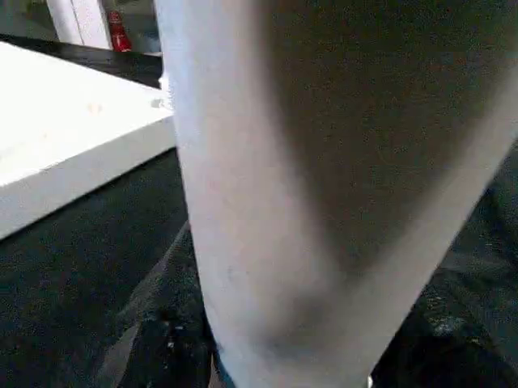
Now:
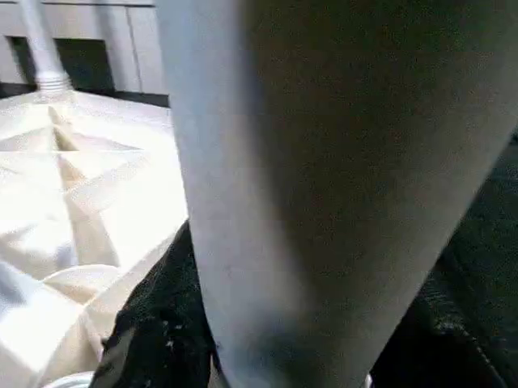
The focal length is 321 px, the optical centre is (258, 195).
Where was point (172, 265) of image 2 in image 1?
on the gripper
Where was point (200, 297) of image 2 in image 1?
on the gripper
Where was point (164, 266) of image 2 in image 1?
on the gripper
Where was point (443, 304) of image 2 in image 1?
on the gripper
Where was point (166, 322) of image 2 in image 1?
on the gripper
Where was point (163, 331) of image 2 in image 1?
on the gripper
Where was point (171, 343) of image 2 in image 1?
on the gripper
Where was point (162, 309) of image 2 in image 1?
on the gripper
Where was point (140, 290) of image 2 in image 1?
on the gripper
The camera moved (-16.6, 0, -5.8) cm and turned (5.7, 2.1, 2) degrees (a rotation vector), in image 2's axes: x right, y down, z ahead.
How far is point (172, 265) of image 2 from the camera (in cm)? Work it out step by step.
Match in image 1: it moves with the camera, so can't triangulate
Depth by eye ≈ 7.6 cm
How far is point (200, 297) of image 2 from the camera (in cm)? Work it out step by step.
Match in image 1: it moves with the camera, so can't triangulate
Depth by eye ≈ 7.3 cm
